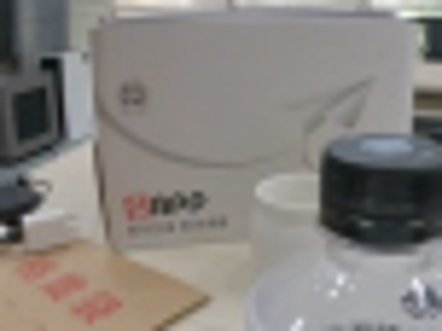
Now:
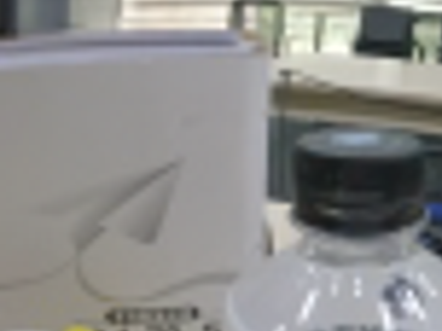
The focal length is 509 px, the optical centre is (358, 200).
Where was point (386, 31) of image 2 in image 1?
hidden
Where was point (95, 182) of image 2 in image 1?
[321, 91]
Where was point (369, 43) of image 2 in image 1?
hidden
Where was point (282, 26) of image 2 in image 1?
hidden
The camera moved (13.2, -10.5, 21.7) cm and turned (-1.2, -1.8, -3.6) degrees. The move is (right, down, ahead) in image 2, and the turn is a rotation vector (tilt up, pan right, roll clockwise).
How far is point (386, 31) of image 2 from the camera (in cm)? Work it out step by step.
In image 1: hidden, so can't triangulate
Depth by eye ≈ 442.0 cm
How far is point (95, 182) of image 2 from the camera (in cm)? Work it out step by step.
In image 1: (321, 91)
Lens distortion: too large to triangulate
Depth by eye ≈ 25.5 cm
